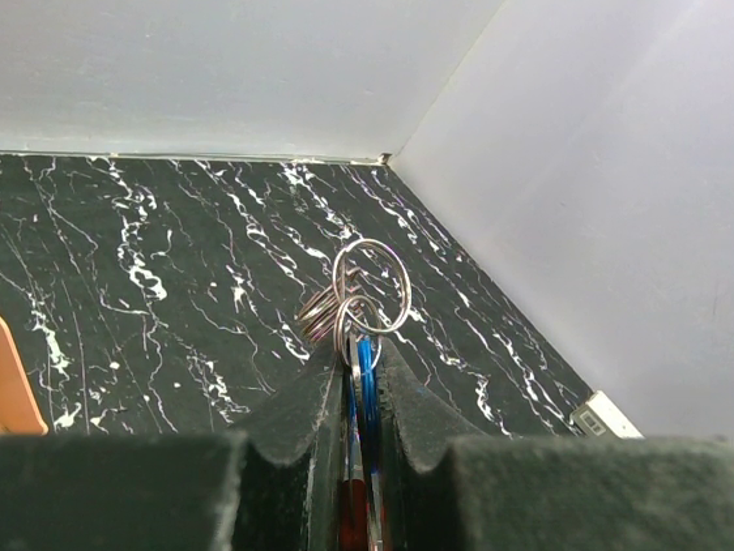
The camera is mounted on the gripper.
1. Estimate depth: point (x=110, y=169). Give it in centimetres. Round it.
55 centimetres
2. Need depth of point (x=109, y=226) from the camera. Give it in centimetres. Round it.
49 centimetres
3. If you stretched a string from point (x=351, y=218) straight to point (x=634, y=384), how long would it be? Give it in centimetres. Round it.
49 centimetres
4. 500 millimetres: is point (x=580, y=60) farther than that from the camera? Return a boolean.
true
